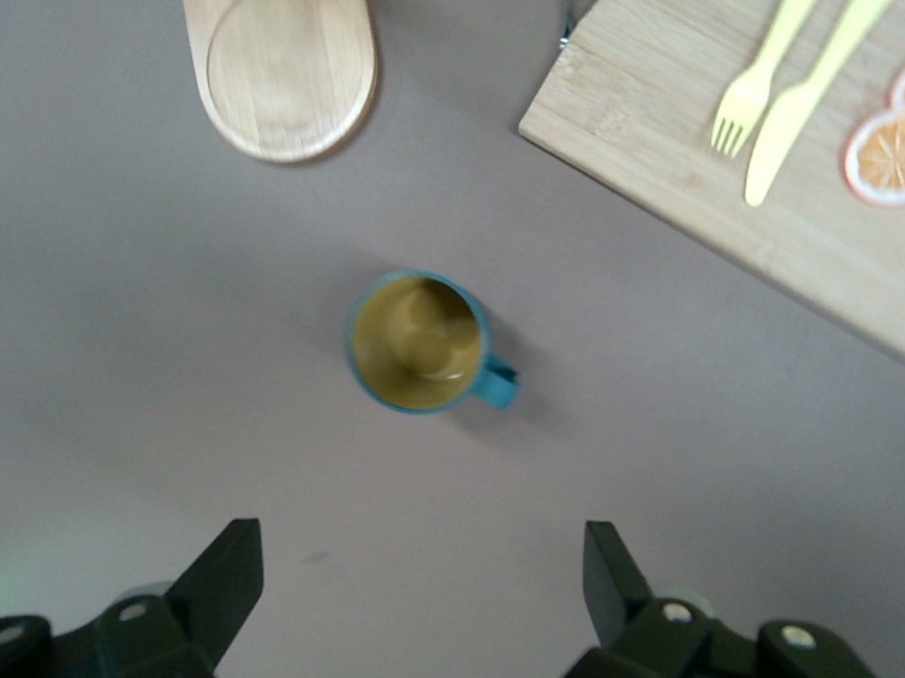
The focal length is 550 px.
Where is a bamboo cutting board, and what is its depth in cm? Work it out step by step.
Pixel: (284, 67)
Endpoints: (197, 81), (375, 81)
Apparent span = 375 − 197 = 178 px
True span ≈ 13.7 cm
Distance from the camera = focal length × true span ÷ apparent span = 550 × 13.7 ÷ 178 = 42.3 cm
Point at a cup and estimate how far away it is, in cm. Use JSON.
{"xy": [419, 353], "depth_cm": 41.0}
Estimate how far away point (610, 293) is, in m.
0.392
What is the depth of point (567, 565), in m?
0.411
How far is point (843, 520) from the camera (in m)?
0.384
